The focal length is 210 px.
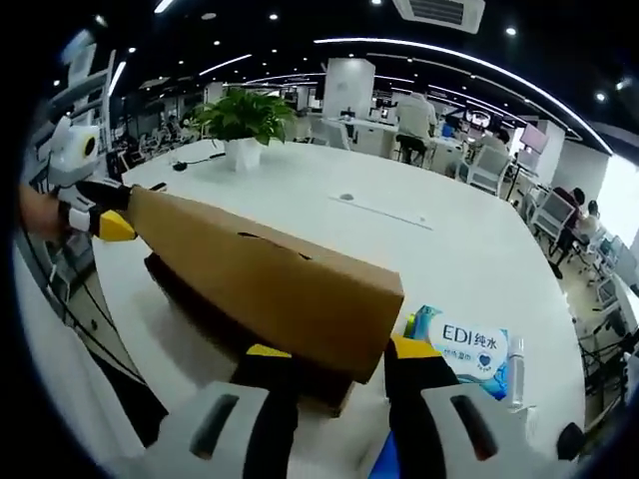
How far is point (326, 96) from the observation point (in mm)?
4575

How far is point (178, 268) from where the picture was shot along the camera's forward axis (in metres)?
0.10

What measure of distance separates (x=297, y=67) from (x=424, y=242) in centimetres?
689.8

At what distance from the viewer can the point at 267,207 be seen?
0.49 m

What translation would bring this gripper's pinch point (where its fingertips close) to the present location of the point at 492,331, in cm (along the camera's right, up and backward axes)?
(17.2, -4.8, -5.2)

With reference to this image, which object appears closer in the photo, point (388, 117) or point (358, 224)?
point (358, 224)

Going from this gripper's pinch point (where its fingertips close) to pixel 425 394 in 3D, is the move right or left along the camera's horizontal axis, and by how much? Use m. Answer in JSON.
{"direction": "right", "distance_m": 0.019}

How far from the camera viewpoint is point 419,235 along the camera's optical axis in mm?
454

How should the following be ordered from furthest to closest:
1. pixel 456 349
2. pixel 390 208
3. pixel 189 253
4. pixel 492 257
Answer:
pixel 390 208 > pixel 492 257 > pixel 456 349 > pixel 189 253

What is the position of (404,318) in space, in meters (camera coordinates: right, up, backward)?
(0.098, -0.107, -0.276)

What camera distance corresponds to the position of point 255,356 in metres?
0.08

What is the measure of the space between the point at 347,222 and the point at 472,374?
0.38m

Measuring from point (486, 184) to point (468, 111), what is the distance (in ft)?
4.57

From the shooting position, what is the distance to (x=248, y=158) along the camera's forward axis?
69.0 centimetres

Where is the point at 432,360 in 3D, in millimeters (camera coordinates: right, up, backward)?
(43, -52, -76)

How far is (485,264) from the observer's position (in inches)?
15.16

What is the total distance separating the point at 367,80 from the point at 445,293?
19.631 ft

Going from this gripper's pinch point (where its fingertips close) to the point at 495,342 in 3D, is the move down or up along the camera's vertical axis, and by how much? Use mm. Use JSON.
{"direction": "down", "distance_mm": 58}

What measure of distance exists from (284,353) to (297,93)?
6.79m

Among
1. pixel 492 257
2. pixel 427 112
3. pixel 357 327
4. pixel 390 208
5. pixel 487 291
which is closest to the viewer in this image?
pixel 357 327

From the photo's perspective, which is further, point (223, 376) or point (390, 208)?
point (390, 208)

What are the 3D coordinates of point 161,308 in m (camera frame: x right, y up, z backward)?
(-0.272, -0.102, -0.233)

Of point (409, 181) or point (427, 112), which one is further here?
point (427, 112)

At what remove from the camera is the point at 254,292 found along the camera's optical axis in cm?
8.8

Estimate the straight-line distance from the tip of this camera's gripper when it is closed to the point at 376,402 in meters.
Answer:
0.14

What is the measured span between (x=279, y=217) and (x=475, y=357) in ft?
1.46

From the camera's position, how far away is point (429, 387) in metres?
0.06
